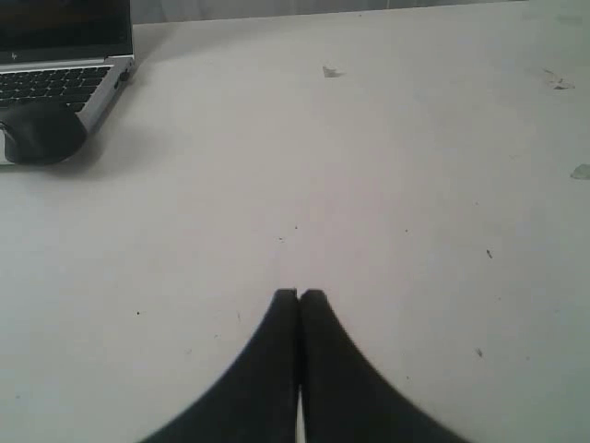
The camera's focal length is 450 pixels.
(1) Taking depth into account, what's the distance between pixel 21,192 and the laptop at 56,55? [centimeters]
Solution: 22.7 cm.
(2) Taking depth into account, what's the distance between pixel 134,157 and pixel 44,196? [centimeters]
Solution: 7.9 cm.
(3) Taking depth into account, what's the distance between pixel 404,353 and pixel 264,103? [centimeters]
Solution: 31.0 cm.
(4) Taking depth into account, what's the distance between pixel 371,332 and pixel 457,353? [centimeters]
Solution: 4.6 cm.
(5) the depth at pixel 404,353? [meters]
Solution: 0.246 m.
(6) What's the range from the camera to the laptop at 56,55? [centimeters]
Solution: 53.3 cm.
